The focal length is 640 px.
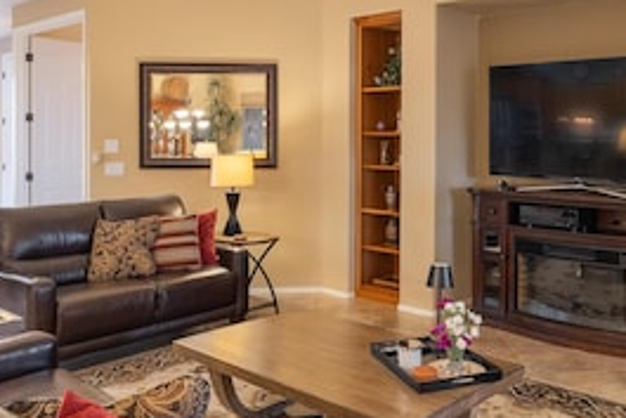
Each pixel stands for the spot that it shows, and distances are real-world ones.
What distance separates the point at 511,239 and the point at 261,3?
2816 mm

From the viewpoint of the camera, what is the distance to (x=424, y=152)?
15.3 ft

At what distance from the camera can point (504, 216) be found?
167 inches

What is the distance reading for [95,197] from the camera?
5.55 m

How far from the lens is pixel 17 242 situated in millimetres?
4173

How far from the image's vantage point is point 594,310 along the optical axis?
3922mm

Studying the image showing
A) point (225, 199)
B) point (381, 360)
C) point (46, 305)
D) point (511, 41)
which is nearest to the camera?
point (381, 360)

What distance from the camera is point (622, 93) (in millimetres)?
3689

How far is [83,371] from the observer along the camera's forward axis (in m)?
3.84

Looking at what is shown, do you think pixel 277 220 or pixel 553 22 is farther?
pixel 277 220

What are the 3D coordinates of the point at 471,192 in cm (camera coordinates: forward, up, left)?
(452, 13, -116)

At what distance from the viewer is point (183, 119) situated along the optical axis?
543cm

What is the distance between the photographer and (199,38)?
5340 mm

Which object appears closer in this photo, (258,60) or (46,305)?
(46,305)

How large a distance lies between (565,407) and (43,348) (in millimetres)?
2326

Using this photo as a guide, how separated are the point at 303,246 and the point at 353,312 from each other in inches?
33.1

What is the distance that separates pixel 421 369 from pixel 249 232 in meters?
3.26

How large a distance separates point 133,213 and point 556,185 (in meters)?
2.89

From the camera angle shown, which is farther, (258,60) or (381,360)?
(258,60)

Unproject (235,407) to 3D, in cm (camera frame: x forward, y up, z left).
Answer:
(300, -86, 32)

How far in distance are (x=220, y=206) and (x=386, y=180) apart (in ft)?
4.59

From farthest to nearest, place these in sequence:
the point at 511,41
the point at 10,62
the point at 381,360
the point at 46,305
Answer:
the point at 10,62 → the point at 511,41 → the point at 46,305 → the point at 381,360

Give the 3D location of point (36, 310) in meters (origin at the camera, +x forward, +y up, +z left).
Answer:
(3.70, -0.52, 1.43)
